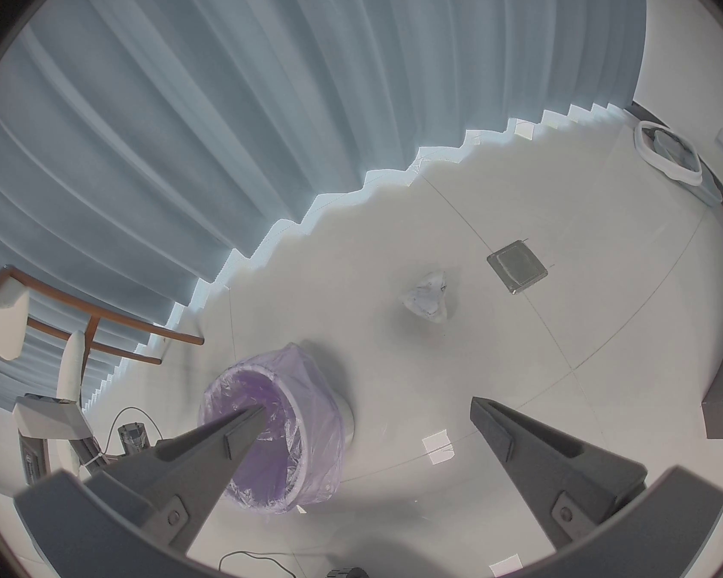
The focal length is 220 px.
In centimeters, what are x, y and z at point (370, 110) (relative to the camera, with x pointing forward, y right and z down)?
(50.3, 1.8, -48.0)

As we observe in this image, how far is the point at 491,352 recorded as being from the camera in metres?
0.42

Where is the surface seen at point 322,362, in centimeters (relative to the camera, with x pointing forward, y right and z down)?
(53.4, -10.0, 18.3)

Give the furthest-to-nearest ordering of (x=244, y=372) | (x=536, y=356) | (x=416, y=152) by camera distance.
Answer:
(x=416, y=152) → (x=536, y=356) → (x=244, y=372)

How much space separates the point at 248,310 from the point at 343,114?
65.2 centimetres

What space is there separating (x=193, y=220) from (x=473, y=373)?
903 millimetres

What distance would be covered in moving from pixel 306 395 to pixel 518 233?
24.24 inches

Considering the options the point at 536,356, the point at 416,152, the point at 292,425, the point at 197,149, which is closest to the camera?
the point at 292,425

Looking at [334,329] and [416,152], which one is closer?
[334,329]

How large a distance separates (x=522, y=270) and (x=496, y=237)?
0.11 meters

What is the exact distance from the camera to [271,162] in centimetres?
54.6

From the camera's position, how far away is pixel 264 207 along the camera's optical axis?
27.11 inches

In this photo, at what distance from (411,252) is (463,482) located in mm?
551

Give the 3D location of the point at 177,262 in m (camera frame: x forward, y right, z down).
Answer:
(0.616, -0.614, -0.094)

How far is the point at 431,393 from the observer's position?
425 mm

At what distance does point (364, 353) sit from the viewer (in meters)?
0.51

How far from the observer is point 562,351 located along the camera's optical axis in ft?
1.17

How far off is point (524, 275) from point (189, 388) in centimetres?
110.0

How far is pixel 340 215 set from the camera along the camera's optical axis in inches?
28.50

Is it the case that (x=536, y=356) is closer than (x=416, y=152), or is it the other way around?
(x=536, y=356)

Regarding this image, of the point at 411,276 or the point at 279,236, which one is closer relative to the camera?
the point at 411,276

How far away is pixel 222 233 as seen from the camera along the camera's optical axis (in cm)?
61.9

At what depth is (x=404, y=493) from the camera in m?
0.35
